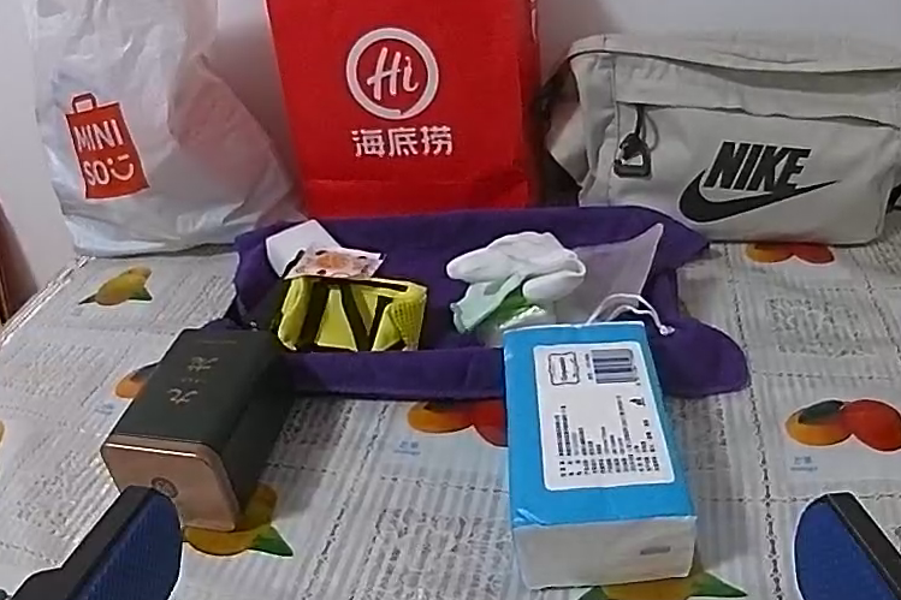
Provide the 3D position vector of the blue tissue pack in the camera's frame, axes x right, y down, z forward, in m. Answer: (0.054, 0.081, 0.373)
